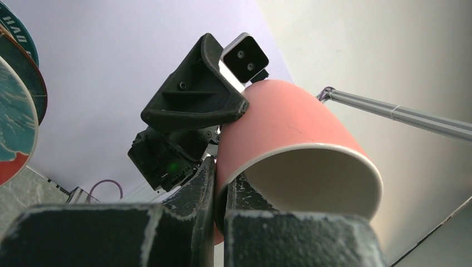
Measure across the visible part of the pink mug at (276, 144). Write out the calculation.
True size ≈ 7.3 cm
Edges: (220, 137), (367, 156)
Size in the image = √((367 − 220)² + (156 − 137)²) = 148 px
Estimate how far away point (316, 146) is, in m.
0.096
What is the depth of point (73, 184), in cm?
80.8
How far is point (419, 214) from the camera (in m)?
1.913
